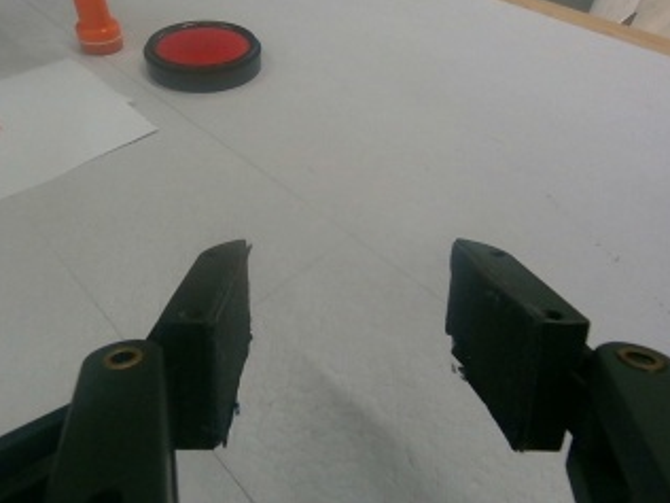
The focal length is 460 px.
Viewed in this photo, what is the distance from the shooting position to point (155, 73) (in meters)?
0.26

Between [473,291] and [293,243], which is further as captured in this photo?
[293,243]

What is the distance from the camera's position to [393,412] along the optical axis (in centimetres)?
14.0

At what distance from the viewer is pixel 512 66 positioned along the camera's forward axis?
0.30 meters

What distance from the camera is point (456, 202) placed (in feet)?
0.68

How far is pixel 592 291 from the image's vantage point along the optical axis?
0.18 metres

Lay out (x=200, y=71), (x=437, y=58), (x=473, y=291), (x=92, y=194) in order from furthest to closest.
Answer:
(x=437, y=58), (x=200, y=71), (x=92, y=194), (x=473, y=291)

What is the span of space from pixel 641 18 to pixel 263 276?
241.2 cm

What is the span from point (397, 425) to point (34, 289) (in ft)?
0.43

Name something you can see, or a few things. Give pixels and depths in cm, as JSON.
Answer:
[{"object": "stamp", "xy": [94, 22], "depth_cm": 26.7}]

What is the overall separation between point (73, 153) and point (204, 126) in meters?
0.06

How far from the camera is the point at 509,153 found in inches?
9.32

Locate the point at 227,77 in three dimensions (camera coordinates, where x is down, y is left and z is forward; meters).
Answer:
(-0.097, 0.060, 0.254)

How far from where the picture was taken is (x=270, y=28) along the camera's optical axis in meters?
0.32

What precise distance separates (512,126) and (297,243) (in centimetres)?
14.6

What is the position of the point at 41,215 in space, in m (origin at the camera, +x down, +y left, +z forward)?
(-0.015, 0.121, 0.182)

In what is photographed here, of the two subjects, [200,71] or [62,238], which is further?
[200,71]

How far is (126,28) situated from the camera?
303 millimetres
